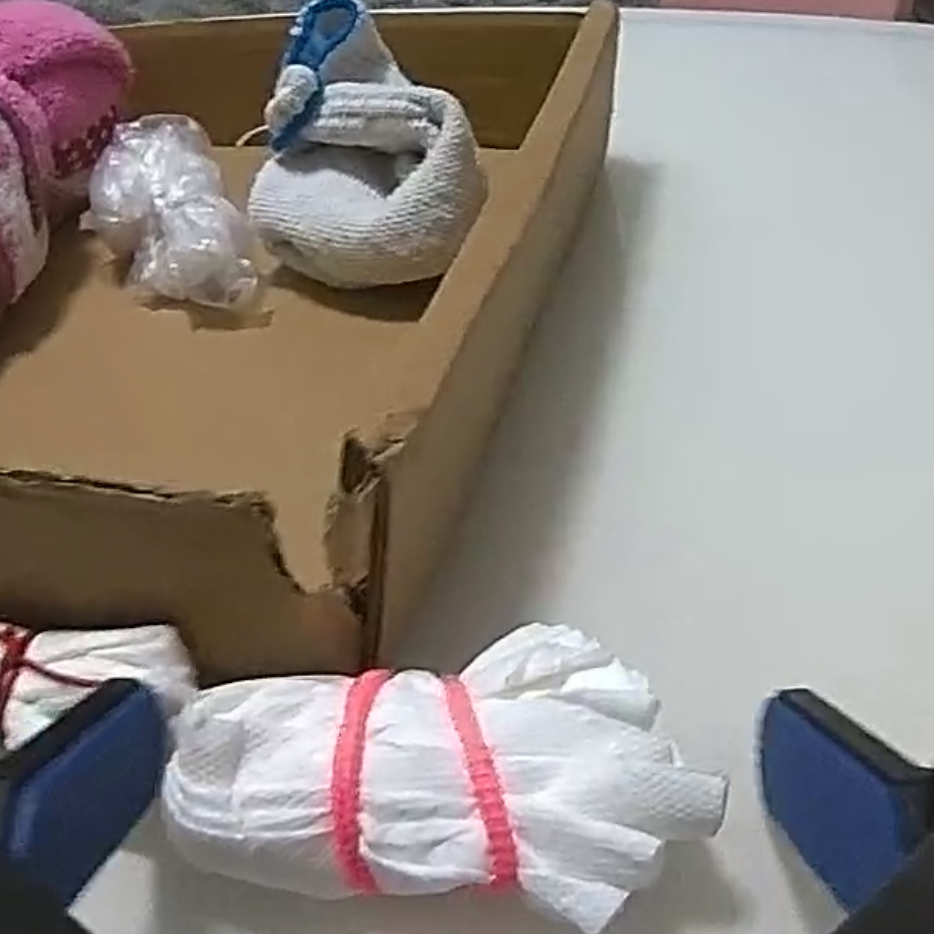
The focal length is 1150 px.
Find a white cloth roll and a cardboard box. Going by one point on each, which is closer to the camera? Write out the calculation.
White cloth roll: pixel (586, 807), depth ≈ 12.0 cm
Cardboard box: pixel (271, 407), depth ≈ 23.6 cm
Comparison: 12.0 < 23.6
Answer: white cloth roll
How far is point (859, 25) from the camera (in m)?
0.435
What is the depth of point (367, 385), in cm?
23.9
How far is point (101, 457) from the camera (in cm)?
22.7
